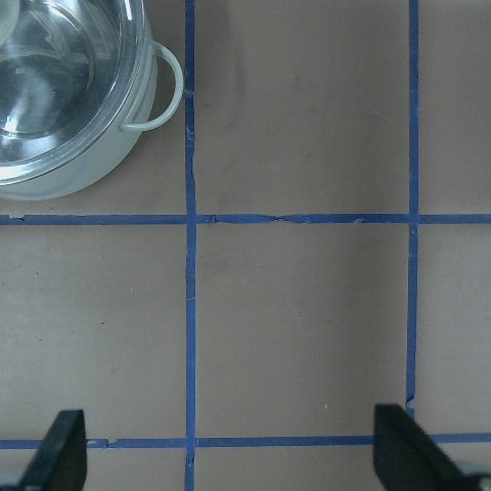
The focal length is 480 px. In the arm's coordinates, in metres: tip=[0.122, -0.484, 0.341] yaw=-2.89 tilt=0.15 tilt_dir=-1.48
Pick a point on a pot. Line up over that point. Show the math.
Pot: at (118, 153)
Spot straight below the gripper: (197, 310)
Gap right in the picture ≈ -0.072 m
Gap up in the picture ≈ 0.153 m
Picture right, in the arm's axes = (cos(yaw), sin(yaw)) = (cos(-2.89), sin(-2.89)) = (-0.969, -0.249)
Picture up, in the arm's axes = (-sin(yaw), cos(yaw)) = (0.249, -0.969)
Move = gap right × picture right + gap up × picture up = -0.072 × (-0.969, -0.249) + 0.153 × (0.249, -0.969) = (0.108, -0.130) m
Target = tip + move = (0.122, -0.484) + (0.108, -0.130) = (0.230, -0.614) m
Length of the move = √(0.108² + (-0.130)²) = 0.169 m
Already lined up (within 0.02 m)? 0.169 ≥ 0.02, so no
